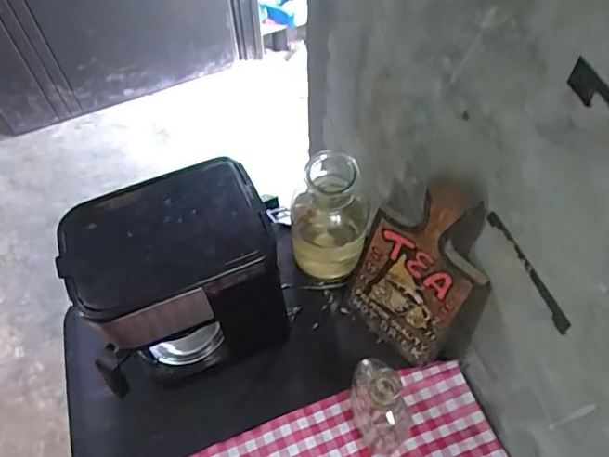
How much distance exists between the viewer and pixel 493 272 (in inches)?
20.97

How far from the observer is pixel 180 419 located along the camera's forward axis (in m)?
0.663

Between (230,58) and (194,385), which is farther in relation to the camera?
(230,58)

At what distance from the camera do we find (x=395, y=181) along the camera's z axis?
0.716m

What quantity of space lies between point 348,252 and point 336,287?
0.065 m

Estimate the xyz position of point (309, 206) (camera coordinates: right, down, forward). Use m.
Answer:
(0.007, -0.029, 0.707)

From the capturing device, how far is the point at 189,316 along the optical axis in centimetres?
52.4

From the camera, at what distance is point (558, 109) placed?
37.5 cm

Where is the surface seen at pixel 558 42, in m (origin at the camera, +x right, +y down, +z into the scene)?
(0.169, -0.124, 0.352)

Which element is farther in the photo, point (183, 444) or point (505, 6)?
point (183, 444)

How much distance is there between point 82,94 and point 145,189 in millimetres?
1588

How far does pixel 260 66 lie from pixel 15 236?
1.197m

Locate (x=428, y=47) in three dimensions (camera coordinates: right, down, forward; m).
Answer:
(0.126, -0.183, 0.534)

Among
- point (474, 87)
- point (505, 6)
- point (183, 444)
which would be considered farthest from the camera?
point (183, 444)

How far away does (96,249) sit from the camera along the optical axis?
501 millimetres

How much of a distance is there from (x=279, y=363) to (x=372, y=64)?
411mm

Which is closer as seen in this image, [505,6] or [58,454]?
[505,6]

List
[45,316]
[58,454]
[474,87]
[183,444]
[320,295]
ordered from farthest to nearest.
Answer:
[45,316] > [58,454] > [320,295] > [183,444] > [474,87]

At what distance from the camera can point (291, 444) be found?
0.647 metres

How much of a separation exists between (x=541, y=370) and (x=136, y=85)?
70.66 inches

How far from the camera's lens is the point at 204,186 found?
52.5 cm

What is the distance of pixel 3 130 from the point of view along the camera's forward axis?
1.946 metres

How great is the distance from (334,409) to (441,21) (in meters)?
0.465
